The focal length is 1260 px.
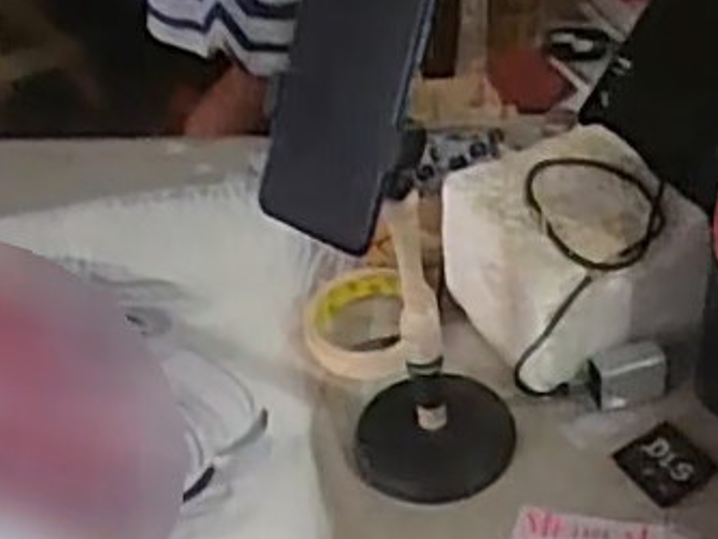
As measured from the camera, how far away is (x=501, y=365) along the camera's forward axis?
911 mm

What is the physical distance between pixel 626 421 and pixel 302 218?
0.322m

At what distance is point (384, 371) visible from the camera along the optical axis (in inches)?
36.15

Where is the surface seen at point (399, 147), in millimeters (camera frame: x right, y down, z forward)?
(21, -59, 625)

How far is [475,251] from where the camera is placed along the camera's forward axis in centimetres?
92.0

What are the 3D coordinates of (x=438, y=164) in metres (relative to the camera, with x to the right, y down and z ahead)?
(0.067, -0.087, 1.060)

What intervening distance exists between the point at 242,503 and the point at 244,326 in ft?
0.615

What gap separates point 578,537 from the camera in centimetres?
79.0

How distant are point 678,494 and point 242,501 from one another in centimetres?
28.5

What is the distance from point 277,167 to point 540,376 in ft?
0.916

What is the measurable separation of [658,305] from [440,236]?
189 millimetres

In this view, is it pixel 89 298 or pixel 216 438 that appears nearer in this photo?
pixel 216 438

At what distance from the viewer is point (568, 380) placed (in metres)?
0.877

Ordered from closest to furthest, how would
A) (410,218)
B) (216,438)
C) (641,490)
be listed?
(410,218) < (641,490) < (216,438)

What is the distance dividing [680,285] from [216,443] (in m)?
0.339

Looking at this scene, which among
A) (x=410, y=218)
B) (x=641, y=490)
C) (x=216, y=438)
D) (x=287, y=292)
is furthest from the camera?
(x=287, y=292)

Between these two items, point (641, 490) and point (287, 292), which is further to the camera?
point (287, 292)

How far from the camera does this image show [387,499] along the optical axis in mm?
841

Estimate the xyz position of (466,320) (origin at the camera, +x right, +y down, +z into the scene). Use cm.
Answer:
(8.3, 3.9, 96.9)

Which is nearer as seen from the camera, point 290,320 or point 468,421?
point 468,421

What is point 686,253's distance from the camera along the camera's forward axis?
835 millimetres

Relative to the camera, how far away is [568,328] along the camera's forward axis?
33.38 inches

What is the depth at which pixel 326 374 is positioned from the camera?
3.074ft
